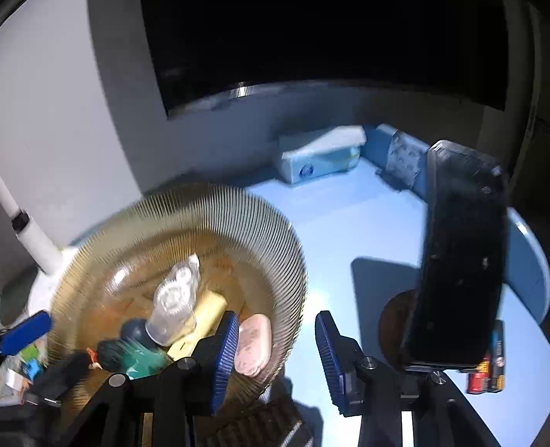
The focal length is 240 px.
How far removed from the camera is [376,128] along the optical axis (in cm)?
37.7

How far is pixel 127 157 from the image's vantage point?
1.051 feet

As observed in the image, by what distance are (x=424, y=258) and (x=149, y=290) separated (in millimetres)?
279

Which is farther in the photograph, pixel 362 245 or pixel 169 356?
pixel 362 245

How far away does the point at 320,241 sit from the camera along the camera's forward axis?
28.5 centimetres

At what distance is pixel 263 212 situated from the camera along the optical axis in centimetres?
23.1

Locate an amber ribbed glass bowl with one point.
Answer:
(233, 214)

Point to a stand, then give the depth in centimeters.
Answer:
(462, 261), 12.3 centimeters

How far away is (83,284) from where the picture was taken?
0.680ft

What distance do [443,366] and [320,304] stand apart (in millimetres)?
133

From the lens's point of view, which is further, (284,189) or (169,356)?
(284,189)

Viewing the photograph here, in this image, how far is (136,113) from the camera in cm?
28.9

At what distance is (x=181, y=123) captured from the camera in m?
0.331

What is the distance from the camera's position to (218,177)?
0.414 metres

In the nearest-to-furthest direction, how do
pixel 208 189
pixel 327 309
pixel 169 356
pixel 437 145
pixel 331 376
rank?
1. pixel 331 376
2. pixel 437 145
3. pixel 169 356
4. pixel 327 309
5. pixel 208 189

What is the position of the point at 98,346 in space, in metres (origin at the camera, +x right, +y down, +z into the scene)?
(-0.155, 0.100, 0.145)

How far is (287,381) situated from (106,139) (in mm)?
398

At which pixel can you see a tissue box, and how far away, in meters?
(319,158), 0.363 meters

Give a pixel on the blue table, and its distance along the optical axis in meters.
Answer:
[350, 230], 0.295 meters

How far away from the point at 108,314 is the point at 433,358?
32.0cm

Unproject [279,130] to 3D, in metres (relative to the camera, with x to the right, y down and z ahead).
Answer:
(0.007, -0.166, 0.407)
